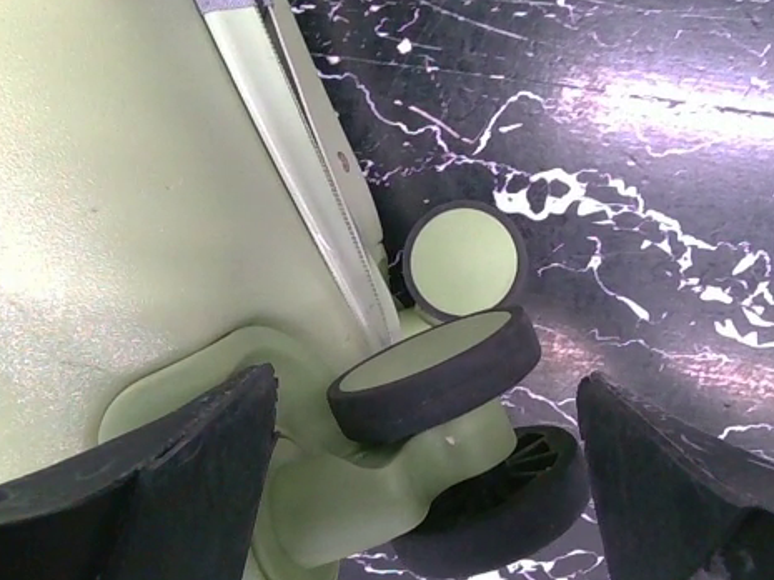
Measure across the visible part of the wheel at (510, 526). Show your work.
Actual size ≈ 2.3 cm
Endpoints: (470, 478), (533, 553)
Apparent size = √((533 - 470)² + (553 - 478)²) = 98 px
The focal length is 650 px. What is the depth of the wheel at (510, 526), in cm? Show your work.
Depth = focal length × actual size / apparent size = 650 × 2.3 / 98 = 15.3 cm
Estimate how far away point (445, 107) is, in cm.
31.8
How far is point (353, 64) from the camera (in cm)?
32.1
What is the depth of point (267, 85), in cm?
18.2
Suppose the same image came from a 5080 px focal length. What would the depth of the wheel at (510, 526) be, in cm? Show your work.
Depth = focal length × actual size / apparent size = 5080 × 2.3 / 98 = 119.2 cm
